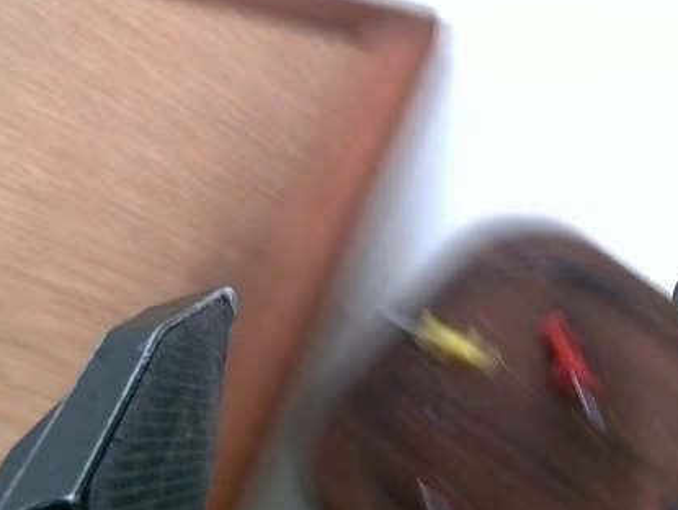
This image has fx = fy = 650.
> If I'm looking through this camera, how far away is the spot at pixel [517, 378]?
About 14.0 centimeters
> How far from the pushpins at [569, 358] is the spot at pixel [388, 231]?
About 5.4 centimeters
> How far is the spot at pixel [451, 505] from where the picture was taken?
About 12.6 centimeters
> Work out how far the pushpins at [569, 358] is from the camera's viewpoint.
About 14.1 centimeters
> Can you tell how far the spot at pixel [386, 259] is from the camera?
About 16.1 centimeters
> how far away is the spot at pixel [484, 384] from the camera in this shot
About 13.9 centimeters
